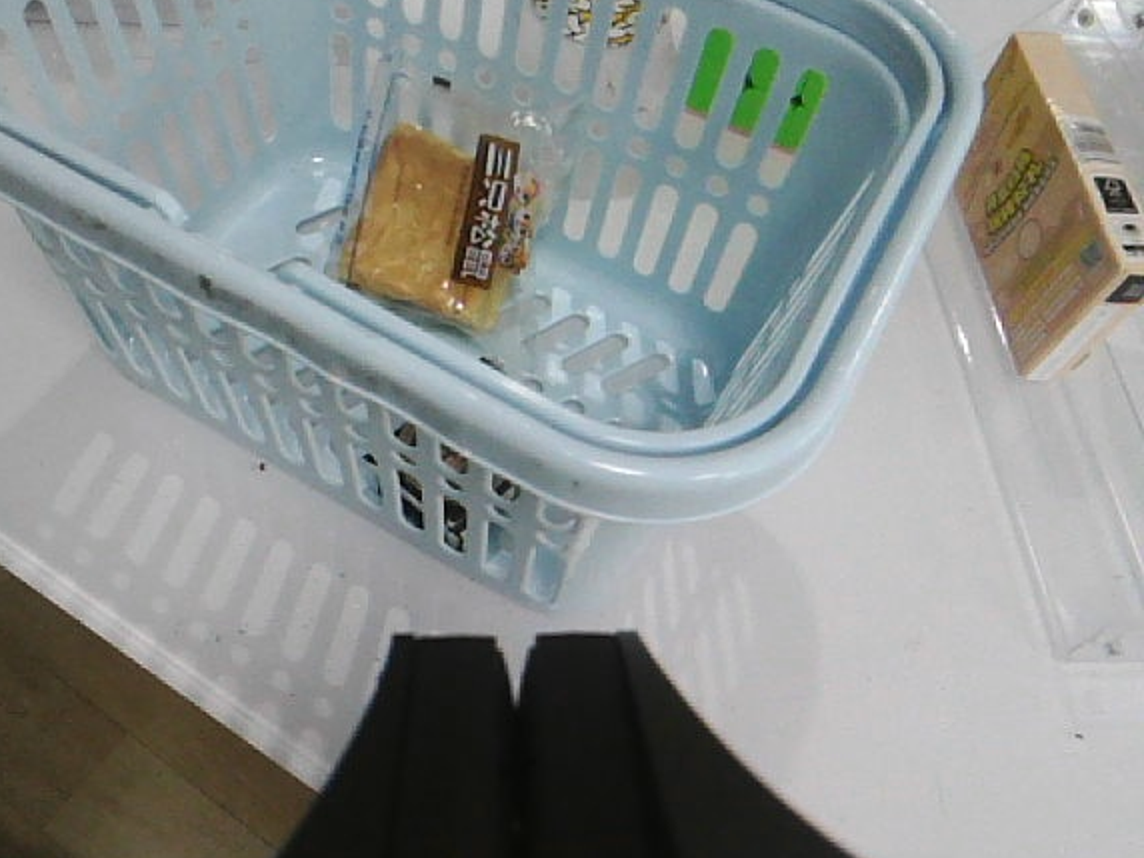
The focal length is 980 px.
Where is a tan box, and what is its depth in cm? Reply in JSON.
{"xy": [1049, 205], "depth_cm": 46.3}
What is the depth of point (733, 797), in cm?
8.1
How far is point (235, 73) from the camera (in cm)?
44.9
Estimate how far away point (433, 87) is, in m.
0.45
